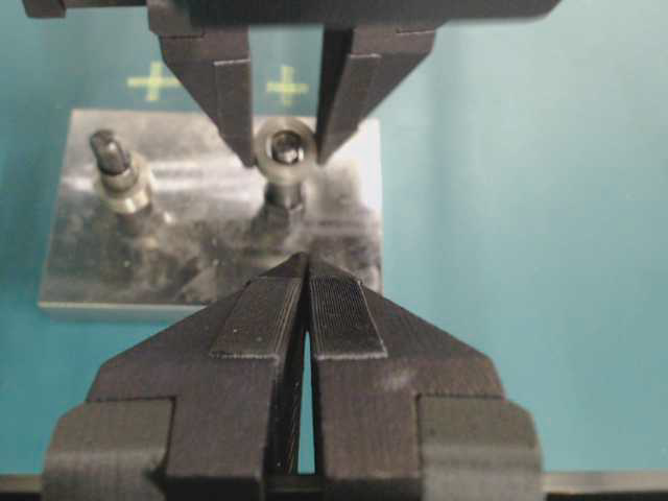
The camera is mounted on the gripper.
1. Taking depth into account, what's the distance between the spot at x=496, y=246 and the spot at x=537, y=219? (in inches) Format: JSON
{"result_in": 1.1}
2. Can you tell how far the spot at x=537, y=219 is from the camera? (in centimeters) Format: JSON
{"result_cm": 33.5}
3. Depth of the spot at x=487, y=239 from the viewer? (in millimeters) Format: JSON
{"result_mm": 329}
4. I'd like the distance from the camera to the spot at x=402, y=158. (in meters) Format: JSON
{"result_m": 0.345}
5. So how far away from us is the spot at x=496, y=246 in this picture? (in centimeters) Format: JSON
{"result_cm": 32.8}
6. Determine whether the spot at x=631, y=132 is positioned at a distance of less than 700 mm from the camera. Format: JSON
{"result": true}
